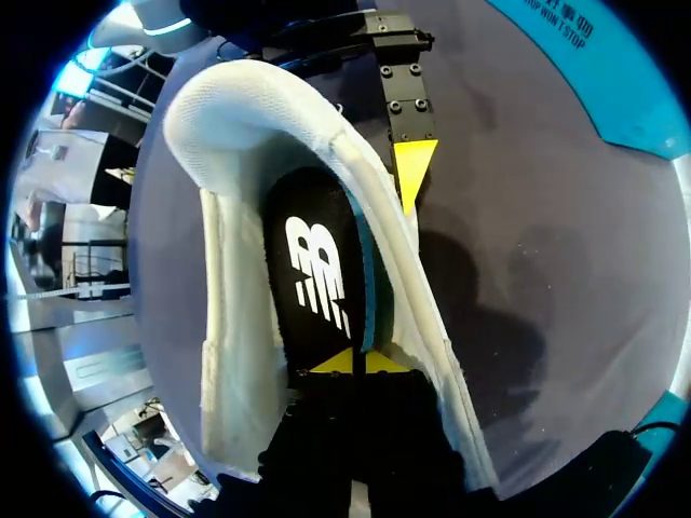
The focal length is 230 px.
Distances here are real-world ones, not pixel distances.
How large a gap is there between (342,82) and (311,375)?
20.8 cm

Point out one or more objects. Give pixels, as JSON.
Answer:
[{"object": "black insole", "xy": [315, 271]}]

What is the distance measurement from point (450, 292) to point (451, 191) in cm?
6.4

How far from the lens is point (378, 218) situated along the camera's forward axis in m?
0.062

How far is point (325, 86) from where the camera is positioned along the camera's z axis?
14.8 centimetres

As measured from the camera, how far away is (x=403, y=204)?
10.2 centimetres

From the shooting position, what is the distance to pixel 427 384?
76 millimetres

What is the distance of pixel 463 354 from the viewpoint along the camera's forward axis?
0.427 feet

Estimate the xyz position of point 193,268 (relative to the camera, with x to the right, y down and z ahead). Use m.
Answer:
(-0.164, 0.003, 0.179)

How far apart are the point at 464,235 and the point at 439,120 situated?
0.278ft

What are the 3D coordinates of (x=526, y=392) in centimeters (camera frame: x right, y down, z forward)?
(12.6, 9.7, 11.8)

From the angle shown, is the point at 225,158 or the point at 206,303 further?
the point at 206,303

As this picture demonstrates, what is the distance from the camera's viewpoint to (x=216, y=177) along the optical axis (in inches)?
2.41

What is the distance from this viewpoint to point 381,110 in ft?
0.454

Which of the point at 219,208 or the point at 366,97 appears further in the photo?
the point at 366,97

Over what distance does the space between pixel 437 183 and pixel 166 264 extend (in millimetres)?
285

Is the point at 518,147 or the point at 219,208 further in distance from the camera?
the point at 518,147

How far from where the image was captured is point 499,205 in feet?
0.405
